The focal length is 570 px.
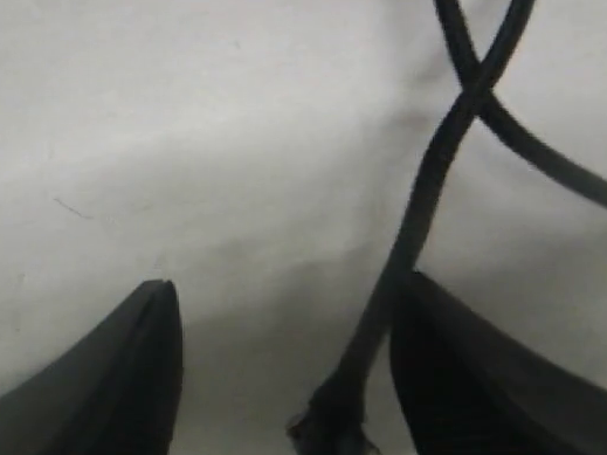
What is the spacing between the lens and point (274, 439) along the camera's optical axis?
176 millimetres

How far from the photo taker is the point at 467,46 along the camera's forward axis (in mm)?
176

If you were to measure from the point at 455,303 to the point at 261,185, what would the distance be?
8.2 centimetres

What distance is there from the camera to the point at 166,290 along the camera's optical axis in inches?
4.32

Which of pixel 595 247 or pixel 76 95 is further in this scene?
pixel 595 247

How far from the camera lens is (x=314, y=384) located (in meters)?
0.176

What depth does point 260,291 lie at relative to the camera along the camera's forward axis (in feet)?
0.563

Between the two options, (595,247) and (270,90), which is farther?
(595,247)

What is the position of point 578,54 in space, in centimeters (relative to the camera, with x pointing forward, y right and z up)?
(18.3, 8.6, 5.5)

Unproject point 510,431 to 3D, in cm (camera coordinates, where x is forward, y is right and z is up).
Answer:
(6.6, 2.3, -2.2)

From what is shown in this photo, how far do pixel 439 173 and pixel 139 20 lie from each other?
100mm

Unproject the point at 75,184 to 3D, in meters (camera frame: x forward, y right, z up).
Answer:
(0.161, -0.064, 0.012)

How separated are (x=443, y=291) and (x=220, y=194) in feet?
0.266

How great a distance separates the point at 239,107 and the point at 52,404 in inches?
4.37

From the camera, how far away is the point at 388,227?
6.96 inches

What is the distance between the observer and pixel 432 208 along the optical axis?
17.9 centimetres

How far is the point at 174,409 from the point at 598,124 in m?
0.154

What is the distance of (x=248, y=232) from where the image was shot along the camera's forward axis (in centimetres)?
17.0

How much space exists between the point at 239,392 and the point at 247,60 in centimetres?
9.8

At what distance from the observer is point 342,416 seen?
0.586 feet

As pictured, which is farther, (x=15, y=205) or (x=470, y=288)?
(x=470, y=288)
